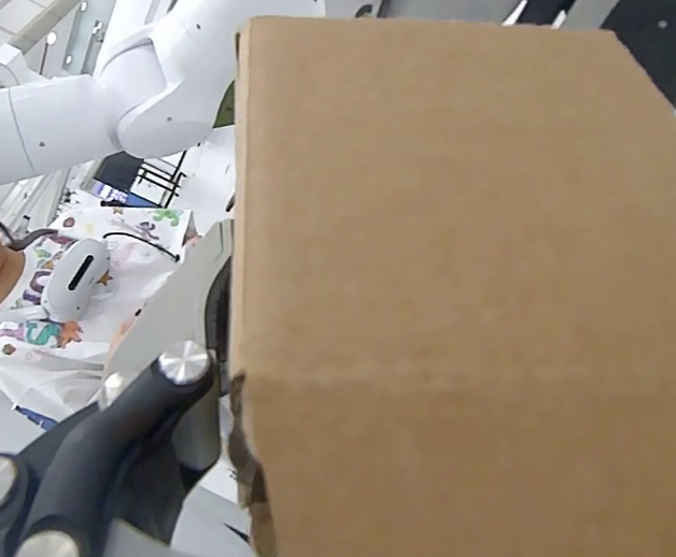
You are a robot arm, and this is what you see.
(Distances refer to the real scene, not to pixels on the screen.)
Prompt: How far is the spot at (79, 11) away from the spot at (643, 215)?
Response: Estimated: 7.062 m.

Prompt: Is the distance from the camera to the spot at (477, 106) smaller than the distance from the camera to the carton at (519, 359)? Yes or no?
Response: no

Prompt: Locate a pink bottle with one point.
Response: I don't see any pink bottle in this image.

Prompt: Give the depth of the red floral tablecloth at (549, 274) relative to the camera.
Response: I can't find the red floral tablecloth in this picture.

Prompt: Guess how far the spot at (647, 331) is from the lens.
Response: About 0.070 m.

